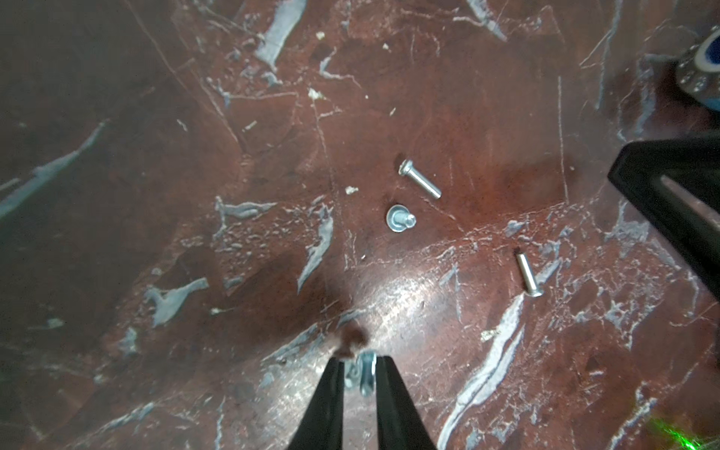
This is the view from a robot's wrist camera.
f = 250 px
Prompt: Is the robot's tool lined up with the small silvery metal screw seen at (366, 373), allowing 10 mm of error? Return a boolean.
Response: False

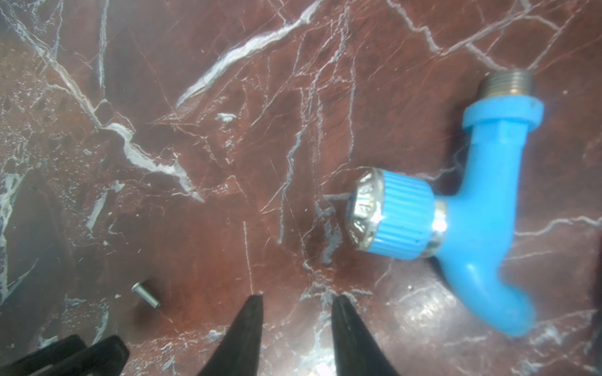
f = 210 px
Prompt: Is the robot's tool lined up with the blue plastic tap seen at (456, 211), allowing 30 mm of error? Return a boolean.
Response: False

